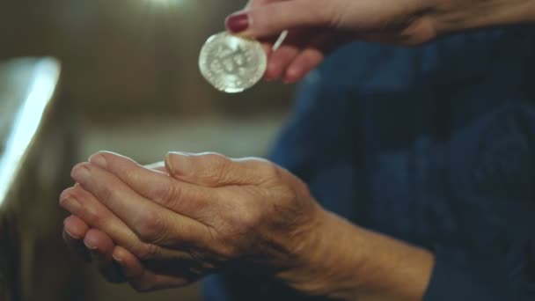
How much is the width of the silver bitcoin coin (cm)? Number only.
3.9

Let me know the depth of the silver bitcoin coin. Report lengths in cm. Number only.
51.5

